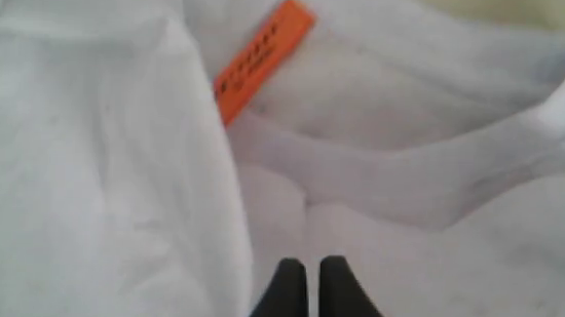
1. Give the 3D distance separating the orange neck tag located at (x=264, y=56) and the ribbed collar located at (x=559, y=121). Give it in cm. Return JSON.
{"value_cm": 11}
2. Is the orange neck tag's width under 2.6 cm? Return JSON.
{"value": true}
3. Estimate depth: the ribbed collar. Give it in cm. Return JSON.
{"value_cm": 17}
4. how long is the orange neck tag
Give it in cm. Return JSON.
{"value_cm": 5}
